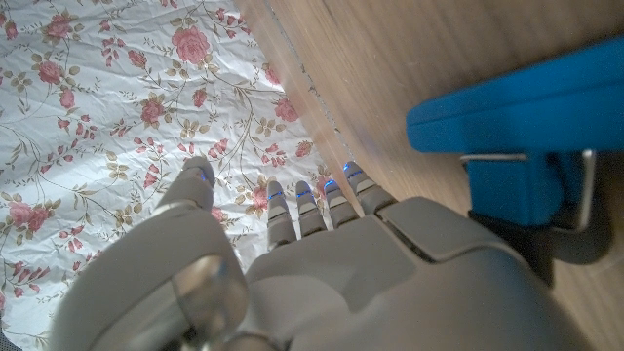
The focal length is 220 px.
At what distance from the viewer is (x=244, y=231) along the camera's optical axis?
515 millimetres

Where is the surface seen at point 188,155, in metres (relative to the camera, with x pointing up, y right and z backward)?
(0.055, -0.285, -0.526)

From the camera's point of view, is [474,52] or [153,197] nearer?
[474,52]

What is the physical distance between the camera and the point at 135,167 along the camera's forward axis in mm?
523

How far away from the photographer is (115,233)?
1.665ft

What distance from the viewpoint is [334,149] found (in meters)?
0.359

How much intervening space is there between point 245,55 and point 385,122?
0.493 metres

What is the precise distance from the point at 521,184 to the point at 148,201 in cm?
63.6

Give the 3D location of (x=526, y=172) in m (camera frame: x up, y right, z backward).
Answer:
(0.002, 0.061, -0.061)

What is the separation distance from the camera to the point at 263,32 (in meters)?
0.388

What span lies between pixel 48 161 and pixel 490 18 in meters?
0.805

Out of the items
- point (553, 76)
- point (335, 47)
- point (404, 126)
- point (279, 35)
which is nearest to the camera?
point (553, 76)

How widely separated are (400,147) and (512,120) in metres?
0.098

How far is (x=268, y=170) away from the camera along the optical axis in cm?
52.8

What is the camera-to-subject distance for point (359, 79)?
0.161 m

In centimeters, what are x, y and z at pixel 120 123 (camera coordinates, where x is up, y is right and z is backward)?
(12.6, -44.8, -52.4)

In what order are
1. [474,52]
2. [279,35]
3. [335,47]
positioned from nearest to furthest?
1. [474,52]
2. [335,47]
3. [279,35]

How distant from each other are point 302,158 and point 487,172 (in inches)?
18.72

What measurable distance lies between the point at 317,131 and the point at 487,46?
342mm

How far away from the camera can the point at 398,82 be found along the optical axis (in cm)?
12.3

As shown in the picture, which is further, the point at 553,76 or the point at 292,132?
the point at 292,132

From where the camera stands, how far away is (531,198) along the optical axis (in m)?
0.061

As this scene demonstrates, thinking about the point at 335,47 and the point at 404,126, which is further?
the point at 335,47
